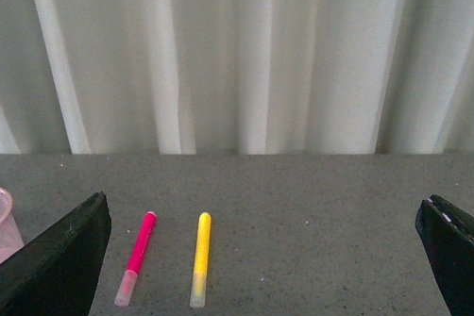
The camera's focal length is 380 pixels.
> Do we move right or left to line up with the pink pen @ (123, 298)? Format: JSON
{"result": "left"}
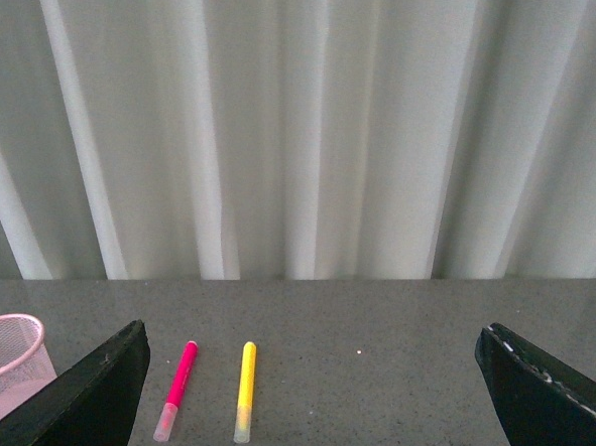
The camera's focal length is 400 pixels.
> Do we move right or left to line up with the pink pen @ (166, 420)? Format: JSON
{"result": "left"}
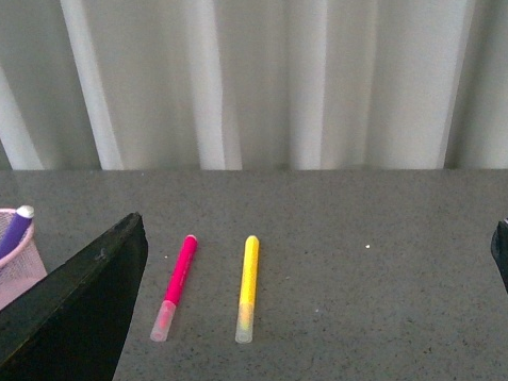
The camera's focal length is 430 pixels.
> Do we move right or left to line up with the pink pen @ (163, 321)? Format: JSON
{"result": "left"}
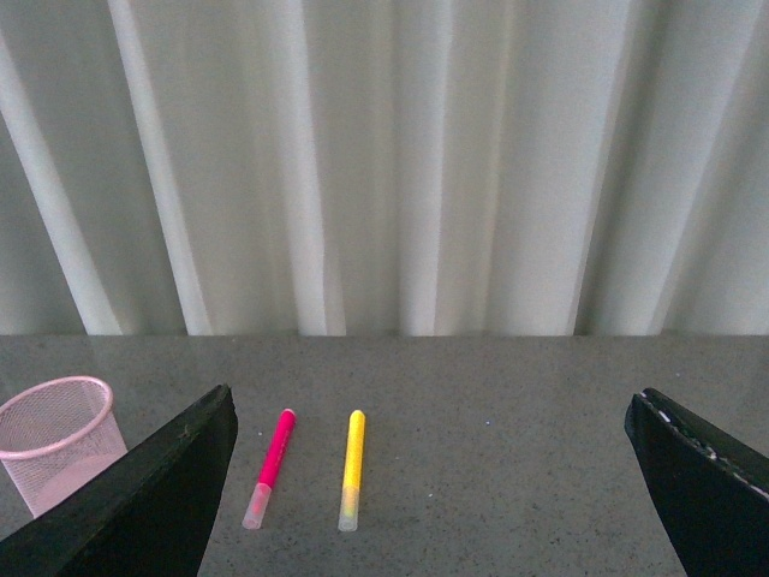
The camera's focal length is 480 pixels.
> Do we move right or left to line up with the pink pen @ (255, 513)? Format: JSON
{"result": "left"}
